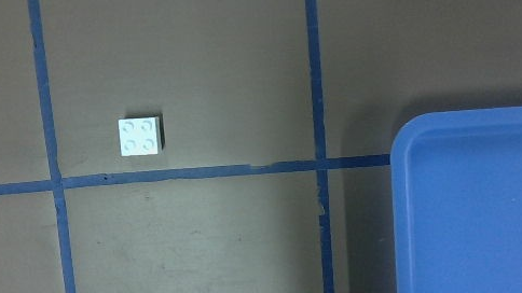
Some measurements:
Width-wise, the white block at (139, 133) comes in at 3.4 cm.
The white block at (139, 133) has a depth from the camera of 43.3 cm.
